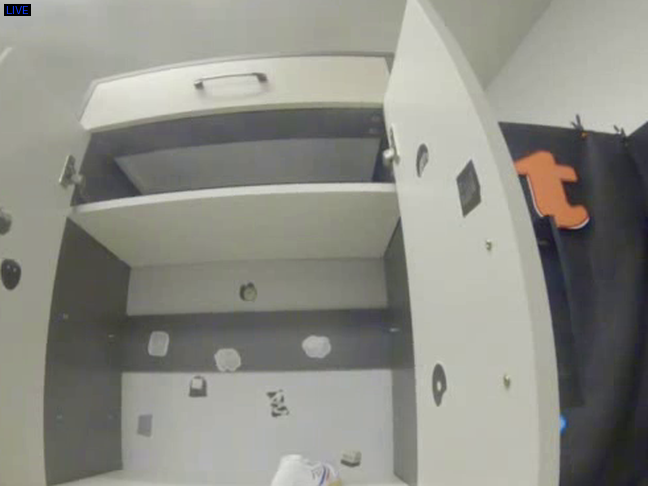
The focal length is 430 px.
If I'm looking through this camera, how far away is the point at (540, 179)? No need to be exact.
about 1093 mm

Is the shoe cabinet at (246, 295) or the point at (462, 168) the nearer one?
the point at (462, 168)

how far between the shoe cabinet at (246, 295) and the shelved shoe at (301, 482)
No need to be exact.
about 459 mm

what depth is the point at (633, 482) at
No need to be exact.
about 729 mm

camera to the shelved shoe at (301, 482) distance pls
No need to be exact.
about 411 mm

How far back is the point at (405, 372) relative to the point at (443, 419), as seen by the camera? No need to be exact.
about 268 mm

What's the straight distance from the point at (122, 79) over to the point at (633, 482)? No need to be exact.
about 1594 mm

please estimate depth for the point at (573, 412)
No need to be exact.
about 804 mm

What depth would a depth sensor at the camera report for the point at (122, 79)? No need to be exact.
about 707 mm

